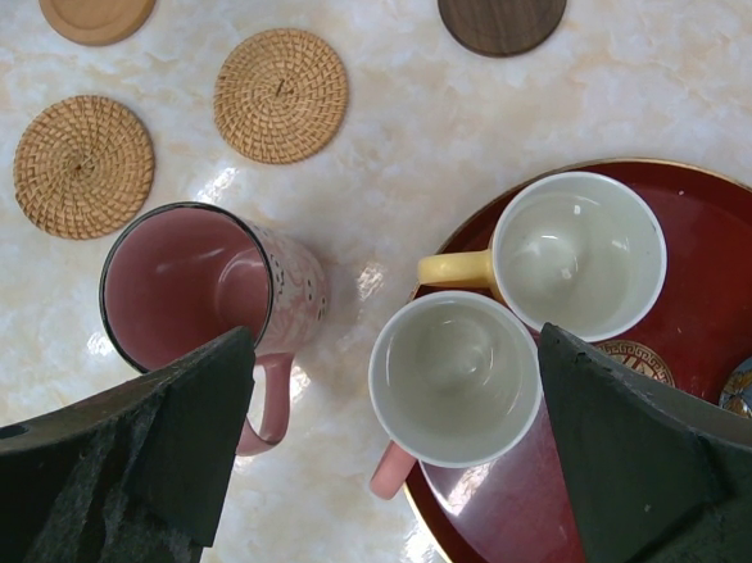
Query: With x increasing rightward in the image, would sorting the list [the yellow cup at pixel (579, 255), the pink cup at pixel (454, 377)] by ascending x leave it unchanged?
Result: No.
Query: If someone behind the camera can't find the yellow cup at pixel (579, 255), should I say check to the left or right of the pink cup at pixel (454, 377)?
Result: Right.
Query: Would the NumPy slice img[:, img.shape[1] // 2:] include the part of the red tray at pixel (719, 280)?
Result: Yes.
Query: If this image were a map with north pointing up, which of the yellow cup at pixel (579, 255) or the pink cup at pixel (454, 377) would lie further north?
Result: The yellow cup.
